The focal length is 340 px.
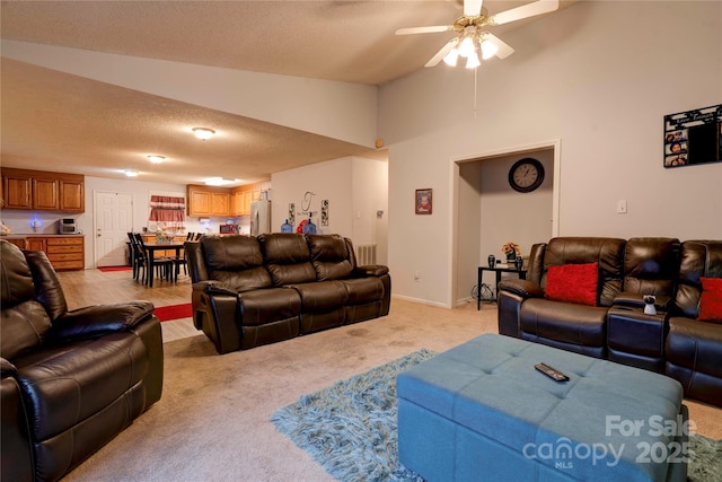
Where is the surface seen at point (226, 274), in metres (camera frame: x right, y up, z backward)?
(-1.34, -0.34, -3.37)

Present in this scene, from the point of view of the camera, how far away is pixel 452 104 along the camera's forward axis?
178 inches

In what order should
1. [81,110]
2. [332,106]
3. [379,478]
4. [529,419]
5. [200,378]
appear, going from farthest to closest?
[332,106] > [81,110] > [200,378] > [379,478] > [529,419]

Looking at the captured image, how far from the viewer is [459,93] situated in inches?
175

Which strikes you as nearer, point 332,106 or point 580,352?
point 580,352

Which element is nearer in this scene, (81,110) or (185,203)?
(81,110)

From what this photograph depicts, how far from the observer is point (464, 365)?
5.06ft

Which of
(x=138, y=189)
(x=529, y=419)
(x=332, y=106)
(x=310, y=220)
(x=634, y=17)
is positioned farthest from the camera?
(x=138, y=189)

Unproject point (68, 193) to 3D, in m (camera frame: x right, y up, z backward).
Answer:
(-7.11, 1.15, -8.22)

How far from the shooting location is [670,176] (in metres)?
3.00

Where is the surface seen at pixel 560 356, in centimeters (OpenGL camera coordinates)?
(98, -57, -167)

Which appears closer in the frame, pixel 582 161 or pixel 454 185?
pixel 582 161

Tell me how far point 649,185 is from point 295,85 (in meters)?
4.14

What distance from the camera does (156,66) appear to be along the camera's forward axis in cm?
351

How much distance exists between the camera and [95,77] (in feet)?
10.4

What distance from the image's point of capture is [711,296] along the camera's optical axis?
229cm

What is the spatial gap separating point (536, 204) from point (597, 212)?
4.10 ft

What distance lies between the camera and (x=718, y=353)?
1968 mm

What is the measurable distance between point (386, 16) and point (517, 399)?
11.2 feet

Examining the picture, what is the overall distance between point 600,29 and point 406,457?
13.6 feet

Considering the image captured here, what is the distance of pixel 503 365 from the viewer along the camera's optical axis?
5.10 feet

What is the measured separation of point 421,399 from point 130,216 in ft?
33.9

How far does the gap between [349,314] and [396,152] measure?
9.05ft
